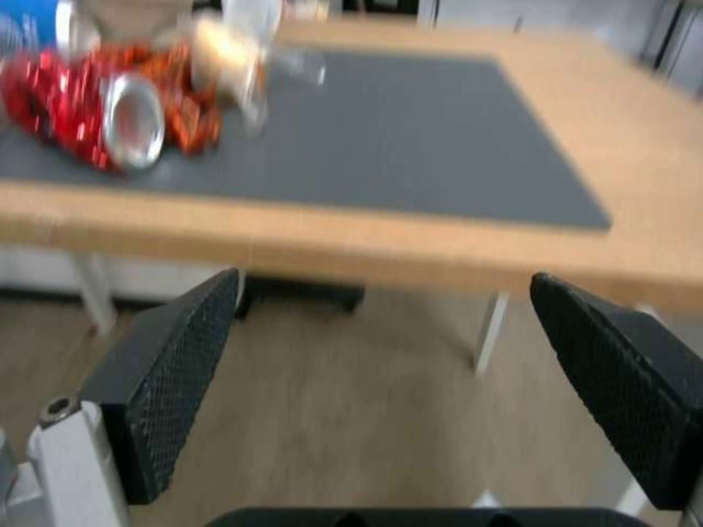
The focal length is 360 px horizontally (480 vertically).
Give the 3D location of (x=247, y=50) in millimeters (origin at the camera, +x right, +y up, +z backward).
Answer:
(-114, 174, -377)

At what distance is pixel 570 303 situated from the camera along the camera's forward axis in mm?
99

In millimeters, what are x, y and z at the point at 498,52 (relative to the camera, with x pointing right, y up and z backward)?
(245, 271, -590)

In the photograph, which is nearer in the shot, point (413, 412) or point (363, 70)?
point (363, 70)

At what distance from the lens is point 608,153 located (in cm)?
32.7

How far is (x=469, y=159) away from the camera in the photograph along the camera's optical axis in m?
0.315

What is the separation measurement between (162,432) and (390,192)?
0.735 ft

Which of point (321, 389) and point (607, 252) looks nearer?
point (607, 252)

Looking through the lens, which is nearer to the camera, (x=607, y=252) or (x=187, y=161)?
(x=607, y=252)

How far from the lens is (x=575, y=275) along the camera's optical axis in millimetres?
216

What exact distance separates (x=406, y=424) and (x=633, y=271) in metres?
0.847

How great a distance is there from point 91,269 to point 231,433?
0.606m

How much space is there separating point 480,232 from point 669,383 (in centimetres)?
17.7

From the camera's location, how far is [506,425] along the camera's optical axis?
3.273 feet

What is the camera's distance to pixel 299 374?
1.087 meters

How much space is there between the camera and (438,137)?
347 millimetres

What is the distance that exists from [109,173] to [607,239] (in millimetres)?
384

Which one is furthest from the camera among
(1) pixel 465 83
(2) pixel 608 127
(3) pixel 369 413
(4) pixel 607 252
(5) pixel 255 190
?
(3) pixel 369 413

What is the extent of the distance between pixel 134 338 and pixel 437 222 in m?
0.205

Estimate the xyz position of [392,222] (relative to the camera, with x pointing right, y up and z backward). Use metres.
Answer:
(0.028, 0.023, -0.249)

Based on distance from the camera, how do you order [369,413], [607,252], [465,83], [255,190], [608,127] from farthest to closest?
[369,413]
[465,83]
[608,127]
[255,190]
[607,252]

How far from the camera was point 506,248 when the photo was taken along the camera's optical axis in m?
0.229

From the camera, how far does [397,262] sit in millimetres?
226
